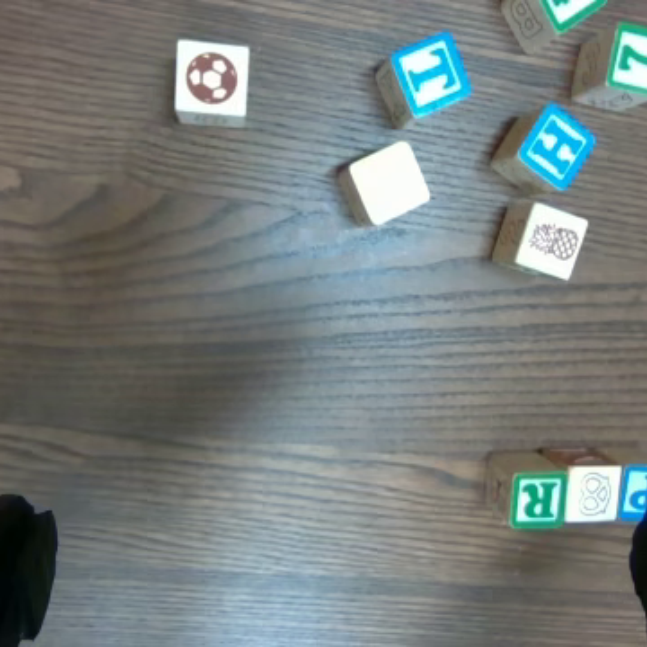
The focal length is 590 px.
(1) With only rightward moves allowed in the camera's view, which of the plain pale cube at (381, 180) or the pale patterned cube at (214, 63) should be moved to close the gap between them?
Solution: the pale patterned cube
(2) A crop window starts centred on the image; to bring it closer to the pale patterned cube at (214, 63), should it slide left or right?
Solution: left
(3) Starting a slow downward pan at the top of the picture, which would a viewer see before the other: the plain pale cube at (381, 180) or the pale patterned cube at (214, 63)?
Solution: the pale patterned cube
